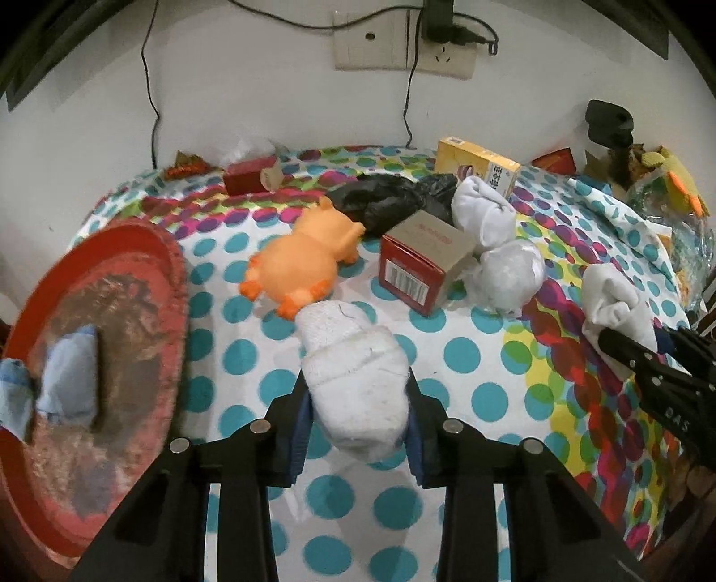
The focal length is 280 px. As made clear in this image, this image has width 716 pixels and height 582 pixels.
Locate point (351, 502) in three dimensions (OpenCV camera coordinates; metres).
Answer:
(-0.003, 0.099, 0.112)

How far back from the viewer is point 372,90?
264 millimetres

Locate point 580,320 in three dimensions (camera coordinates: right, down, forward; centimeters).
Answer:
(18.1, 1.3, 16.9)

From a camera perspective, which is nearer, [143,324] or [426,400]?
[426,400]

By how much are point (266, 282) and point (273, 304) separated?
3.4cm

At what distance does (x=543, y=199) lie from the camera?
269 mm

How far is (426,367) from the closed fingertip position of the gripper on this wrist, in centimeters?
4.8

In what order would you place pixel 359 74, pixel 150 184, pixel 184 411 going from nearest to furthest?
pixel 184 411, pixel 359 74, pixel 150 184

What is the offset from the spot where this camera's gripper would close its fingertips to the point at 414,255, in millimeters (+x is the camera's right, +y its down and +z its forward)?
(32, -62, 17)

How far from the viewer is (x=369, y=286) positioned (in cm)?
19.1

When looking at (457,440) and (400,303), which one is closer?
(457,440)

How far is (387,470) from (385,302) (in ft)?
0.34

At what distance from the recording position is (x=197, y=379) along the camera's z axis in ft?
0.49

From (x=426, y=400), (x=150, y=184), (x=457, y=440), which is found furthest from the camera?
(x=150, y=184)

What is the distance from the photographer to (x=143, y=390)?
0.14m

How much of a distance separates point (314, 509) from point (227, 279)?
0.17m

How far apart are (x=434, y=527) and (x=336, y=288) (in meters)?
0.16

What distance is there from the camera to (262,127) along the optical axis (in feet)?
0.97

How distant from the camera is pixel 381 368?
10.4 centimetres

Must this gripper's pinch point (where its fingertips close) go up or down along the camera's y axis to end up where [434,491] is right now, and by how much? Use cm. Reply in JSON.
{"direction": "down", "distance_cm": 6.1}

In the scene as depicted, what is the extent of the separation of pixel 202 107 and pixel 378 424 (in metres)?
0.41

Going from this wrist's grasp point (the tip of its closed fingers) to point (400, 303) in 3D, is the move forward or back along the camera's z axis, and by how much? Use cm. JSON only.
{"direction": "forward", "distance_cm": 5.2}

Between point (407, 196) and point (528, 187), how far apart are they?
21.3 cm

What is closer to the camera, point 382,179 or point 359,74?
point 382,179

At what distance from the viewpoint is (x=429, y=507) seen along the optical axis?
108mm

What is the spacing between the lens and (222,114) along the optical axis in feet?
0.88

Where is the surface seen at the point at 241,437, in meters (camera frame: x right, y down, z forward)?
(-0.034, 0.040, 0.070)
